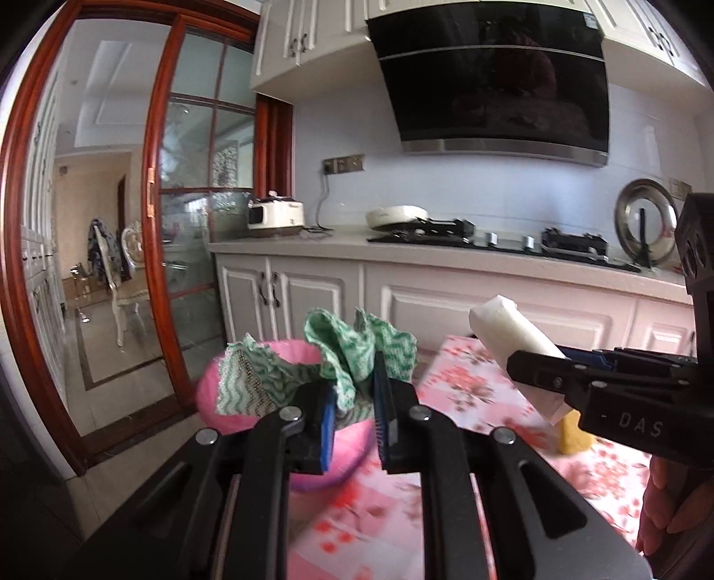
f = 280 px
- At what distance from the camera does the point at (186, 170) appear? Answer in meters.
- 1.063 m
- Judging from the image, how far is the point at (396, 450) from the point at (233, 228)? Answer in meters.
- 1.554 m
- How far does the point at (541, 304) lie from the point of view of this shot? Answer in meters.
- 0.528 m
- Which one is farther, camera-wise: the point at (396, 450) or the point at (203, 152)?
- The point at (203, 152)
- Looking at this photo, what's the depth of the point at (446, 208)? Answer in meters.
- 1.125 m
